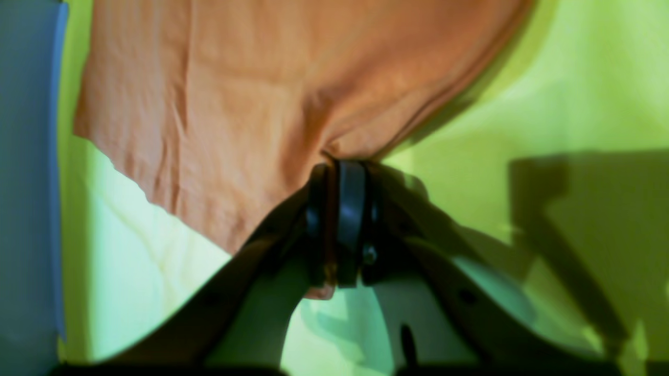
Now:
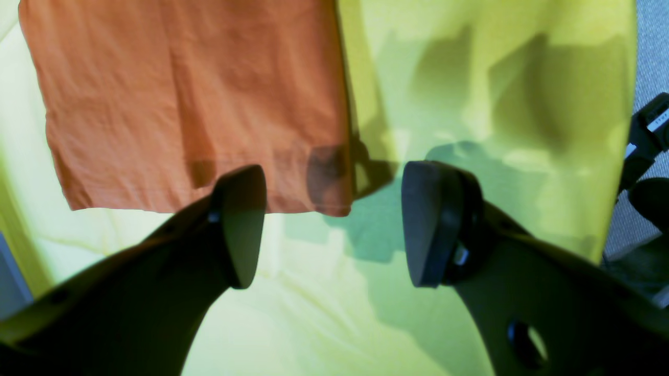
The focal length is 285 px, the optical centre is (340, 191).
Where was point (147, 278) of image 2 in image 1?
on the gripper
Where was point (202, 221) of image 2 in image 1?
on the gripper
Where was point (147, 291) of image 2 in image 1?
on the gripper
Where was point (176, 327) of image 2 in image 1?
on the gripper
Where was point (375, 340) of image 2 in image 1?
out of view
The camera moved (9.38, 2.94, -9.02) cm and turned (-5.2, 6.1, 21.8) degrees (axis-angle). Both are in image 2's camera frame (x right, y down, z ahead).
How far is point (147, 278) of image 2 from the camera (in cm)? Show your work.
Match in image 1: it moves with the camera, so can't triangulate
Depth ≈ 6.2 cm
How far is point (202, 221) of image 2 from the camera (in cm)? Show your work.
Match in image 1: it moves with the camera, so can't triangulate
Depth ≈ 8.0 cm
